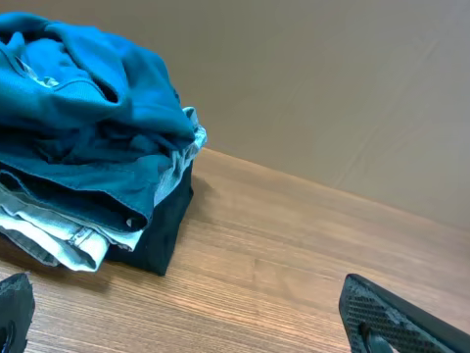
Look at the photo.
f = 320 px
Question: What's the lateral misalignment of the cloth located at [57, 118] relative to the jaws? Tell me briefly.
Answer: Roughly 10.8 cm to the left for the cloth located at [57, 118].

Question: Along the line the hand is pointing, how far ahead of the fingertips does the cloth located at [57, 118] lie? Tell me briefly.
Answer: 18.4 cm from the fingertips.

Question: I'd like to know the vertical offset, gripper frame, from my fingers' line to the cloth located at [57, 118]. Tell me briefly.
Answer: Jog 0.1 cm up.

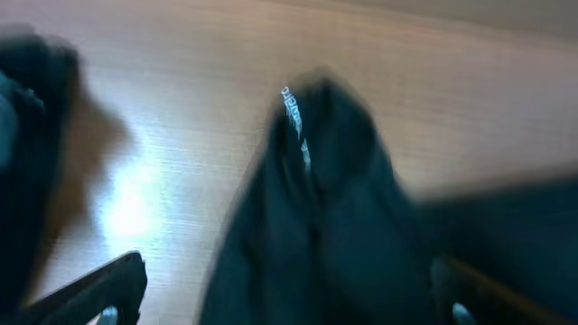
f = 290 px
Question: What's the lateral misalignment of the dark fabric located at [34, 64] relative to the jaws? Tell me briefly.
Answer: Roughly 20.6 cm to the left for the dark fabric located at [34, 64].

Question: Along the line the hand is pointing, how far ahead of the fingertips does the dark fabric located at [34, 64] lie? Tell me briefly.
Answer: 17.5 cm from the fingertips.

Question: I'd like to know the vertical offset, gripper frame, from my fingers' line to the dark fabric located at [34, 64]. Tell me briefly.
Answer: Jog 4.1 cm up.

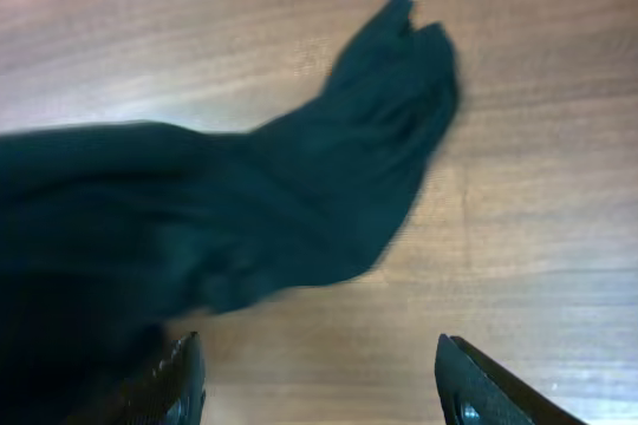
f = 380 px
Question: What's the lateral misalignment of the dark fabric located at [131, 223] relative to the jaws? Tell me briefly.
Answer: Roughly 18.9 cm to the left for the dark fabric located at [131, 223].

Question: Along the line the hand is pointing, how far ahead of the fingertips does the dark fabric located at [131, 223] lie? Tell me briefly.
Answer: 25.3 cm from the fingertips.

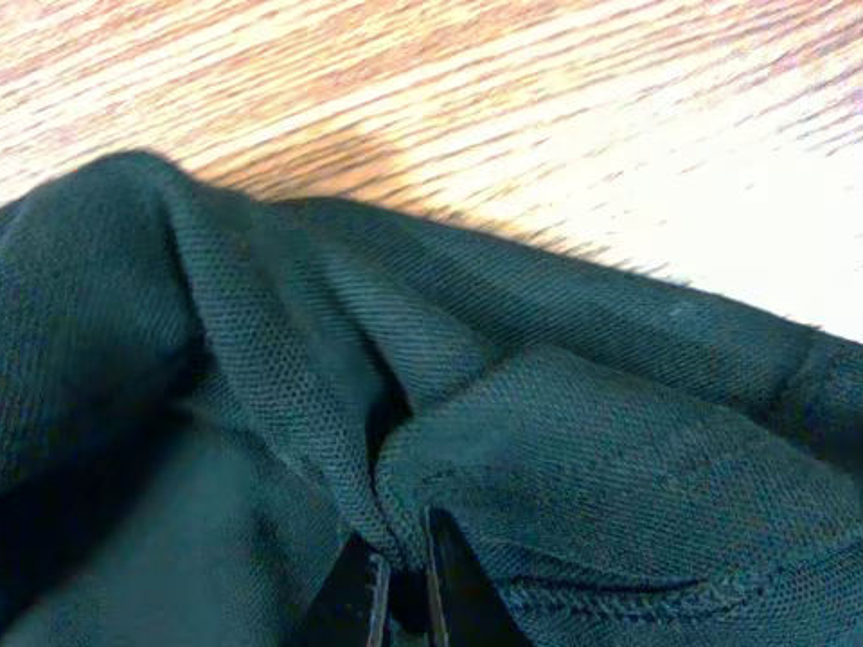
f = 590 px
Question: What's the lateral misalignment of the garment located at [184, 376] relative to the jaws? Tell me briefly.
Answer: Roughly 4.1 cm to the left for the garment located at [184, 376].

Question: Along the line the hand is pointing, how far ahead of the fingertips does the garment located at [184, 376] lie? Tell me briefly.
Answer: 1.7 cm from the fingertips.

